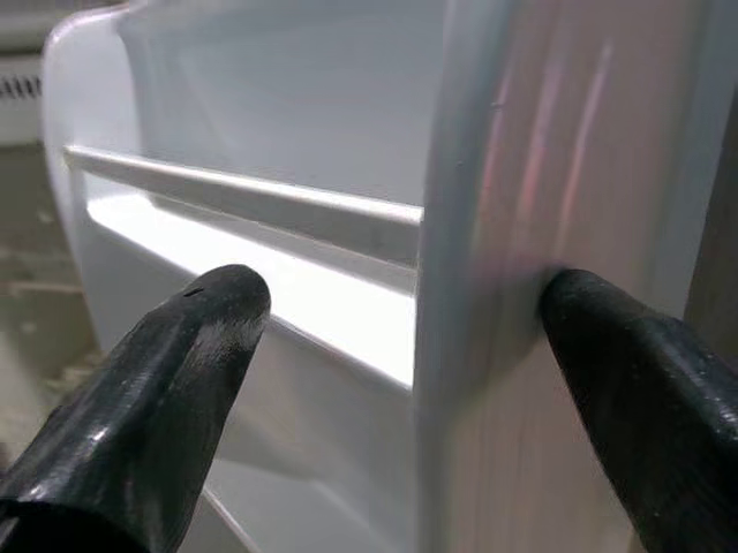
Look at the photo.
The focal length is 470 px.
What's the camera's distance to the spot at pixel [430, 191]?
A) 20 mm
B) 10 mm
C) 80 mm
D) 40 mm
C)
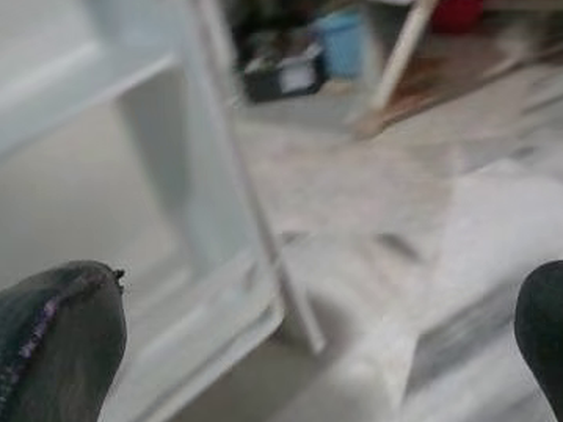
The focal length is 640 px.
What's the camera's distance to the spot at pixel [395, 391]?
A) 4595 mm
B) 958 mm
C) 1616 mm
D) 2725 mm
B)
